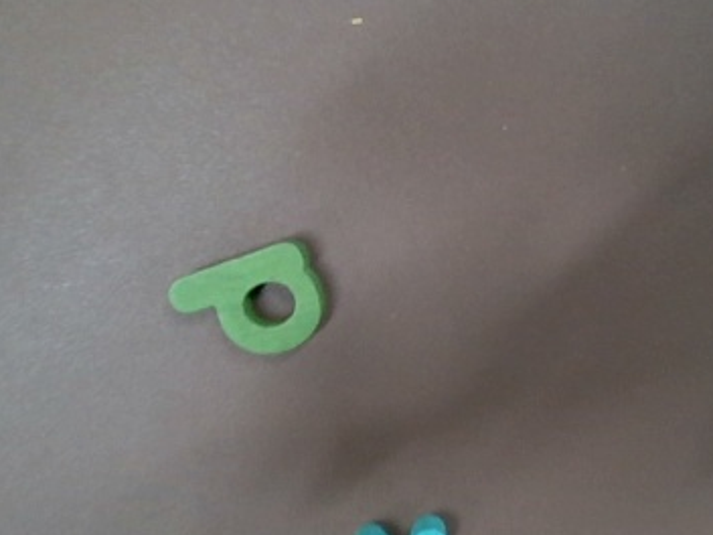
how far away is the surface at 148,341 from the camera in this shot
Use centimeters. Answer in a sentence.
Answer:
That's 19.6 centimetres.
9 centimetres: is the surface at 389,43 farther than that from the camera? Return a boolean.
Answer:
true
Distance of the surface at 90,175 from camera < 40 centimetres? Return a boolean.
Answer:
true
